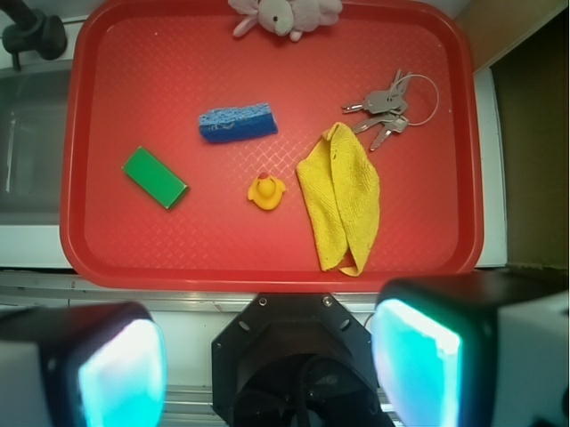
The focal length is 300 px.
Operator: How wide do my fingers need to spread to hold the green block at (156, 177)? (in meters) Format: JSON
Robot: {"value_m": 0.031}
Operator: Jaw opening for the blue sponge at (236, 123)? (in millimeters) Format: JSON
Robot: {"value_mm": 32}
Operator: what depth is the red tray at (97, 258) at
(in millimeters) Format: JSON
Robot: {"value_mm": 288}
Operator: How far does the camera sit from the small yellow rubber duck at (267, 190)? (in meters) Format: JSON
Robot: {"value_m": 0.274}
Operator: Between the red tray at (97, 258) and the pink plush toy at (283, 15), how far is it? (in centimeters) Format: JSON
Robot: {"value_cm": 30.1}
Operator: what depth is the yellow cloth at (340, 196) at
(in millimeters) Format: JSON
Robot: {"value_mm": 268}
